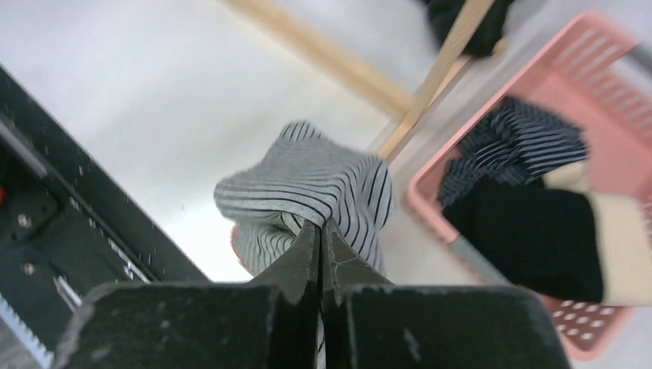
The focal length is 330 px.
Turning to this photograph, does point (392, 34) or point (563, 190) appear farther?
point (392, 34)

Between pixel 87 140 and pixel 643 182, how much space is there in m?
0.67

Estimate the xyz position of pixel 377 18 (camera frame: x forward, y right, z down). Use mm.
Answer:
(445, 72, -226)

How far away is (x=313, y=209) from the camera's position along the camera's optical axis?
148 mm

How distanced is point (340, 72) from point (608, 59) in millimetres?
299

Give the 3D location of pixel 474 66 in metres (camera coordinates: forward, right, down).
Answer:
(0.428, 0.195, -0.154)

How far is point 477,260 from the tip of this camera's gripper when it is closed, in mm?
203

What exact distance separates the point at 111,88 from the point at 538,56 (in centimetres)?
49.6

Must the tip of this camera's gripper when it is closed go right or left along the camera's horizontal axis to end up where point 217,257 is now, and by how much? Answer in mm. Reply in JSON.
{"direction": "left", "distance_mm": 117}

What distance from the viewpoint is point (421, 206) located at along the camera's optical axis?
0.30m

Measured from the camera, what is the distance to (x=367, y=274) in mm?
84

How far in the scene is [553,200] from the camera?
297 millimetres

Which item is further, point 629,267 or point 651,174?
point 651,174

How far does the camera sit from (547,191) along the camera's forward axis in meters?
0.30

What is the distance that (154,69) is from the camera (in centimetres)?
42.5

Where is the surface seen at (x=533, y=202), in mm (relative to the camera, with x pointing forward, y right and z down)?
(302, 191, 15)

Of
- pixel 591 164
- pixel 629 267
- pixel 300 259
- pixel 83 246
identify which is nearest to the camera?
pixel 300 259

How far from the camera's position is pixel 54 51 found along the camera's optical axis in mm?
430

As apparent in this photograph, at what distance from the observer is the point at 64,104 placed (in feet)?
1.35

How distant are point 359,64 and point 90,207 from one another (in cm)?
35.5

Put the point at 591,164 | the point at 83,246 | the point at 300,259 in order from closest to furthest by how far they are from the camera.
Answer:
1. the point at 300,259
2. the point at 83,246
3. the point at 591,164

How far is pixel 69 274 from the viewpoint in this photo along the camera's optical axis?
1.175 ft

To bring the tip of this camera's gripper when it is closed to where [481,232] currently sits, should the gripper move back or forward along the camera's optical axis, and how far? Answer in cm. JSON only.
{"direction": "forward", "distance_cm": 16.0}

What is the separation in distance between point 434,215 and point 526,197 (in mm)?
89

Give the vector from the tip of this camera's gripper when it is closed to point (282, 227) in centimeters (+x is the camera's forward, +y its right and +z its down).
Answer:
(2.1, -2.0, 0.5)

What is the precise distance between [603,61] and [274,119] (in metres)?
0.38

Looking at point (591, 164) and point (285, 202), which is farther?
point (591, 164)
